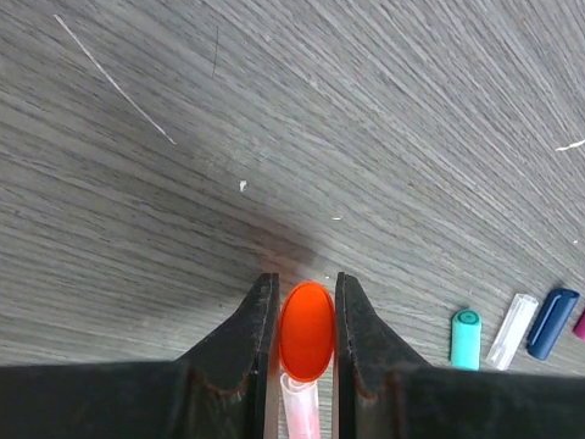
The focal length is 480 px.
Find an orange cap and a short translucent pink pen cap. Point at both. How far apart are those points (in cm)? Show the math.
Orange cap: pixel (305, 326), depth ≈ 12.8 cm
Short translucent pink pen cap: pixel (300, 394), depth ≈ 16.9 cm
Difference across the image ≈ 3.3 cm
Depth difference = 16.9 - 12.8 = 4.1 cm
Straight-line distance = sqrt(difference across the image^2 + depth difference^2) = sqrt(3.3^2 + 4.1^2) = 5.3 cm
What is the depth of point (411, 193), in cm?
17.1
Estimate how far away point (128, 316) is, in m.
0.132
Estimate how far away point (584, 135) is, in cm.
21.4
